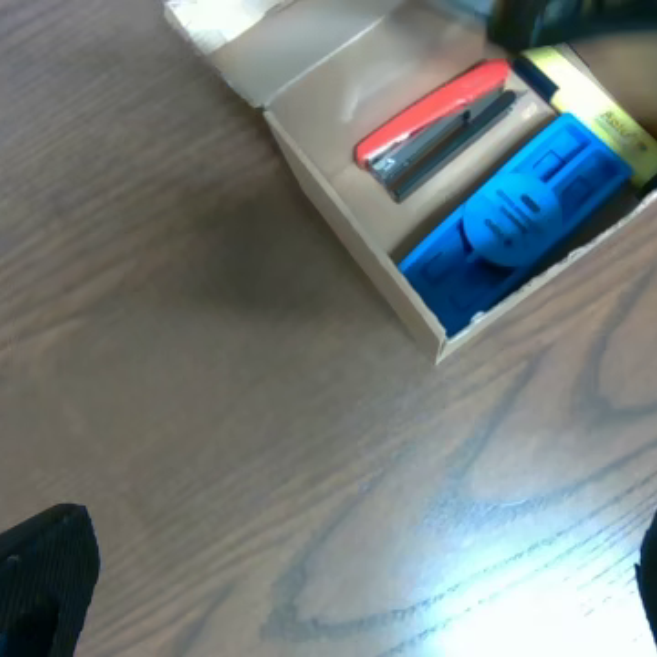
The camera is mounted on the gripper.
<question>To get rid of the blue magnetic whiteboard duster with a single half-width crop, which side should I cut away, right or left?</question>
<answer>Right.</answer>
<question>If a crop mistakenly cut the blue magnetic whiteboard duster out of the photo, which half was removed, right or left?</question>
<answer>Right.</answer>
